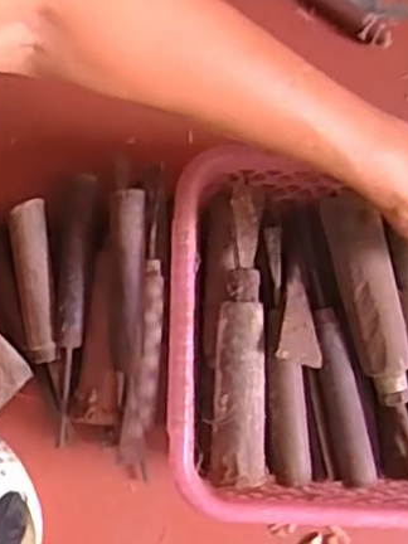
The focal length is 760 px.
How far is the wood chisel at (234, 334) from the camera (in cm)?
49.0
